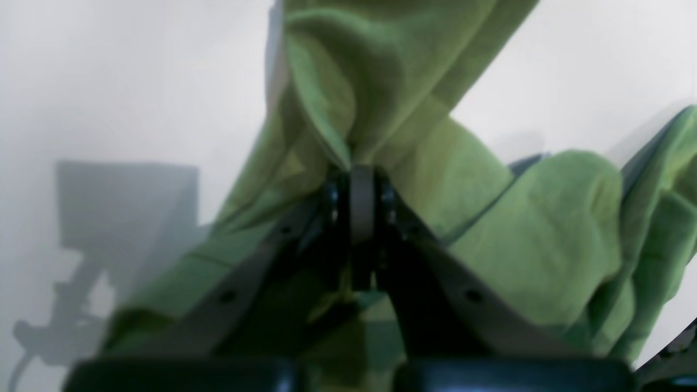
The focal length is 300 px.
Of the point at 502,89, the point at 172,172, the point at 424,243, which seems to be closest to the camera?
the point at 424,243

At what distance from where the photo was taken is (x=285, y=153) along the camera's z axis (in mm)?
124

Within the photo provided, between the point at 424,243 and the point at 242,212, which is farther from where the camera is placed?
the point at 242,212

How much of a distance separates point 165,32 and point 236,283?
0.325 feet

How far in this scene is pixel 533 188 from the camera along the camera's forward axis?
14.5 centimetres

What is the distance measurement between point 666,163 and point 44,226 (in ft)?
1.189

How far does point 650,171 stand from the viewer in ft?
0.700

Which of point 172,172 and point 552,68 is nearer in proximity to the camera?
point 172,172

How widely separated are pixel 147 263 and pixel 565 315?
0.605 feet

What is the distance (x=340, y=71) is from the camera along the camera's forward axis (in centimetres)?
12.3

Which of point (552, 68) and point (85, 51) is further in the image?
point (552, 68)

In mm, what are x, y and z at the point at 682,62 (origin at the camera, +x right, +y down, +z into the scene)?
(241, -100, 211)

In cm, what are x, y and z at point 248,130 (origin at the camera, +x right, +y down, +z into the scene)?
(-4.4, -2.9, 12.4)

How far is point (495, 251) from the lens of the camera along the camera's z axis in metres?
0.137

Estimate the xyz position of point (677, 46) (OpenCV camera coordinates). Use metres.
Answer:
(0.231, -0.109, 0.205)

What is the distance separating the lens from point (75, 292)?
11.7cm

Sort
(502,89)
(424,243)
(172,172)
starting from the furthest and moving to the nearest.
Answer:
1. (502,89)
2. (172,172)
3. (424,243)

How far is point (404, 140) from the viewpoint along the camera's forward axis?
0.453ft

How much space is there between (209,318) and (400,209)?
2.33 inches

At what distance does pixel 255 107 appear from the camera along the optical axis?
0.402 feet

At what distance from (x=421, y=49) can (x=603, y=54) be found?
5.77 inches

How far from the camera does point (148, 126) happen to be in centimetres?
11.2

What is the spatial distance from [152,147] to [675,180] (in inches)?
13.60
